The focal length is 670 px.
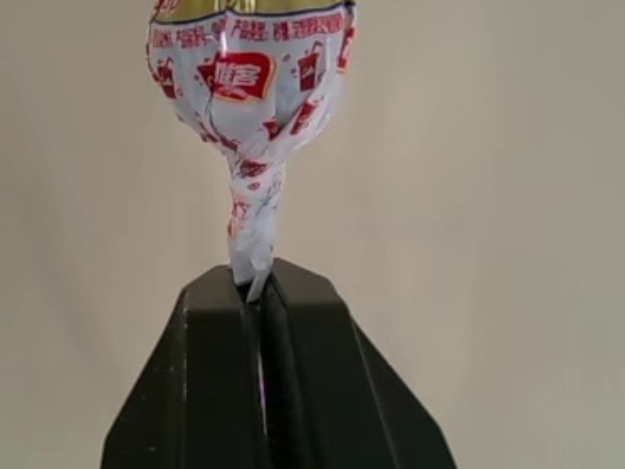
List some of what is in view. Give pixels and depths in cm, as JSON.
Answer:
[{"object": "silver-pink lollipop", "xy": [254, 14], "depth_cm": 8.0}]

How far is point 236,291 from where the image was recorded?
86 mm

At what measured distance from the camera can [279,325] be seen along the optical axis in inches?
3.12

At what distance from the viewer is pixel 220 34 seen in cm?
8.0

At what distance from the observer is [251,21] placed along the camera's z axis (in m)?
0.08

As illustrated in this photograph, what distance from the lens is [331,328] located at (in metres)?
0.07

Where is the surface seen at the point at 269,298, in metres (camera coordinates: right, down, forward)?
(-0.006, 0.008, 0.087)

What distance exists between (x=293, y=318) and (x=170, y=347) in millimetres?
14

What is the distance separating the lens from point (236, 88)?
0.08 m

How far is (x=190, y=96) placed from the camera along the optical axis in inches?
3.25

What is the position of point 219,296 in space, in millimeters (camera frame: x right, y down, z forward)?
(-12, 8, 83)

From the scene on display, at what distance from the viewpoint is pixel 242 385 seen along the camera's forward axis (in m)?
0.07
